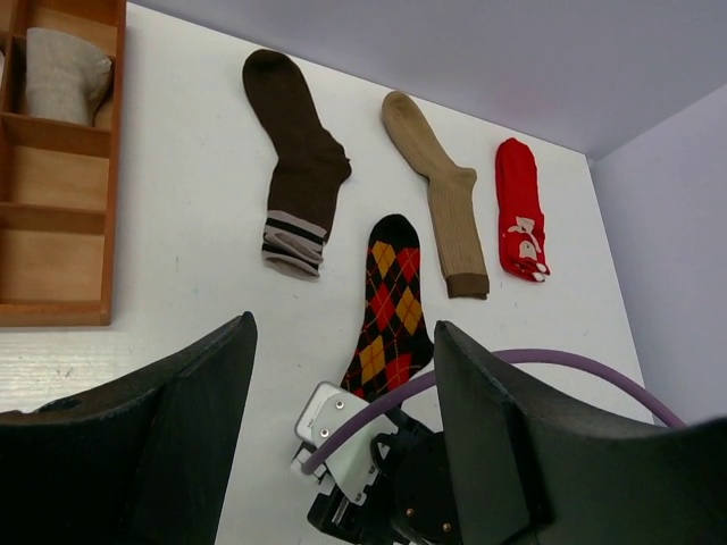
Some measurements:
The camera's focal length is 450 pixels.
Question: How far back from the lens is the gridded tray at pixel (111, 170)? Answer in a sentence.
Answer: The scene depth at the gridded tray at pixel (111, 170) is 40.3 cm.

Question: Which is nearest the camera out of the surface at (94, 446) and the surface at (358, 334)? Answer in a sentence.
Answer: The surface at (94, 446) and the surface at (358, 334) differ in depth, and the closer of them is the surface at (94, 446).

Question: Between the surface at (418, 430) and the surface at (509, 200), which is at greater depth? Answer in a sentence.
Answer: As for the surface at (418, 430) and the surface at (509, 200), the farther away is the surface at (509, 200).

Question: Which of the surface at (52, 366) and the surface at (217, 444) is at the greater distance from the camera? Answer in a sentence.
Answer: Of the two, the surface at (52, 366) and the surface at (217, 444), the farther is the surface at (52, 366).

